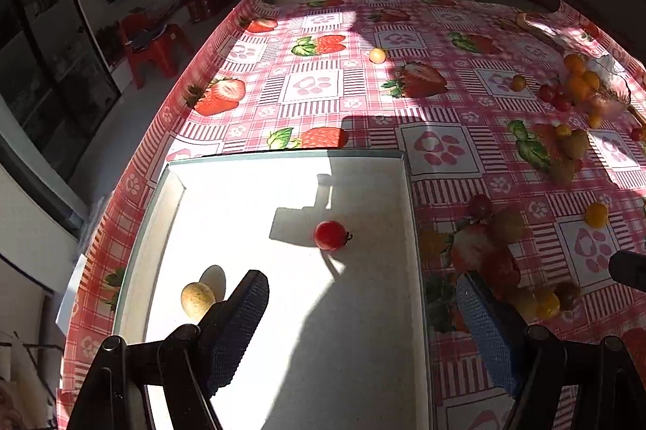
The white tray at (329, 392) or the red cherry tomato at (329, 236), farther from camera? The red cherry tomato is more distant.
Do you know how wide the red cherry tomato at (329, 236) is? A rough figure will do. It measures about 22 millimetres.
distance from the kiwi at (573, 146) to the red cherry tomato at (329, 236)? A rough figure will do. Looks like 256 millimetres.
